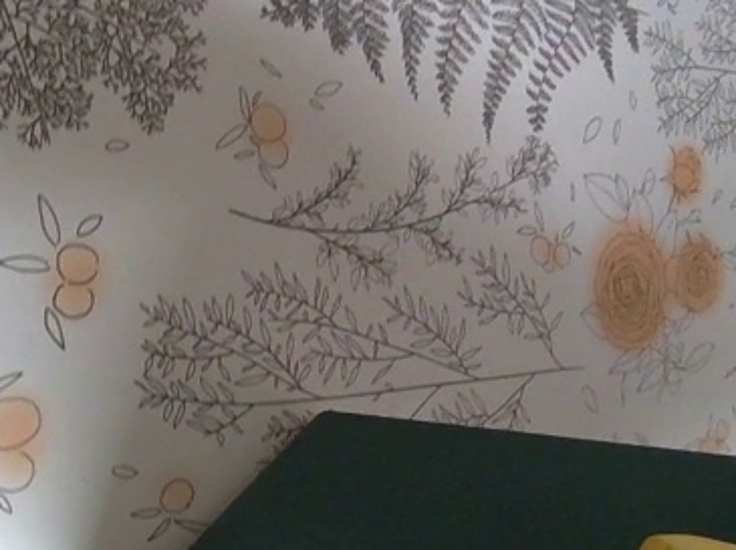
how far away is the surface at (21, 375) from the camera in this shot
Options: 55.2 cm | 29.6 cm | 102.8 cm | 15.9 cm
15.9 cm
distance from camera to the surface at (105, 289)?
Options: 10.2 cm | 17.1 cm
17.1 cm
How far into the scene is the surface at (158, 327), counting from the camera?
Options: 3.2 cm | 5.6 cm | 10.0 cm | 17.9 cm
17.9 cm
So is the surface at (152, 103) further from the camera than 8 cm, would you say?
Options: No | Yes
Yes
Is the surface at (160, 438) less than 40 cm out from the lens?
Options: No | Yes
Yes
